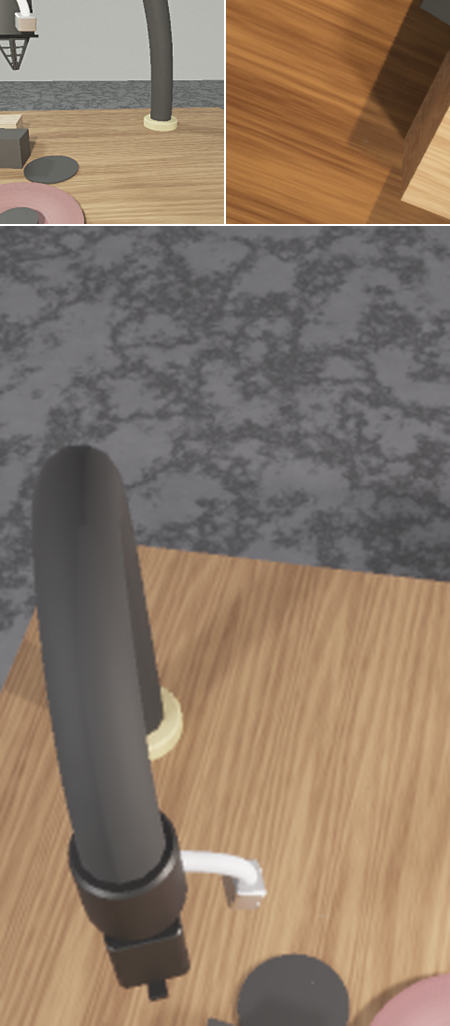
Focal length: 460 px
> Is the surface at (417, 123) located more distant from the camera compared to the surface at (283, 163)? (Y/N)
N
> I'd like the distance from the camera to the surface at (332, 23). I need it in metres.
0.247
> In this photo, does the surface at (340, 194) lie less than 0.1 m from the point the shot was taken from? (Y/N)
N
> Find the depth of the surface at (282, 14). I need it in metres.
0.249
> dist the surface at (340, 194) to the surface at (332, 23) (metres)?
0.107
